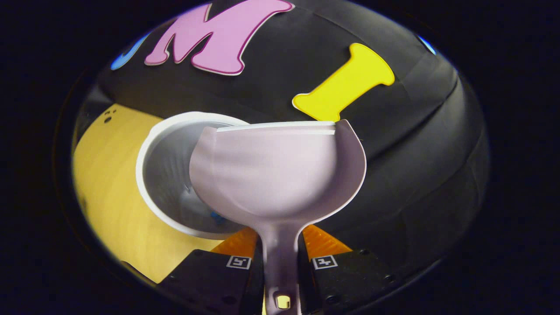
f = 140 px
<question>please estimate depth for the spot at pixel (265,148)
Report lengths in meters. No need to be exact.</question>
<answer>0.16m</answer>
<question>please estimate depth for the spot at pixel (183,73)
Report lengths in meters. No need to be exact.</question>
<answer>0.30m</answer>
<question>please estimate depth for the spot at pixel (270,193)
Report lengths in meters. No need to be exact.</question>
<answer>0.15m</answer>
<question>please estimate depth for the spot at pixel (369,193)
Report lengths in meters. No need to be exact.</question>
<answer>0.51m</answer>
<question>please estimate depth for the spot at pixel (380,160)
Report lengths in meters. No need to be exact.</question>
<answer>0.49m</answer>
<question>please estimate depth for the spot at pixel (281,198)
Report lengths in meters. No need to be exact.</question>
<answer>0.14m</answer>
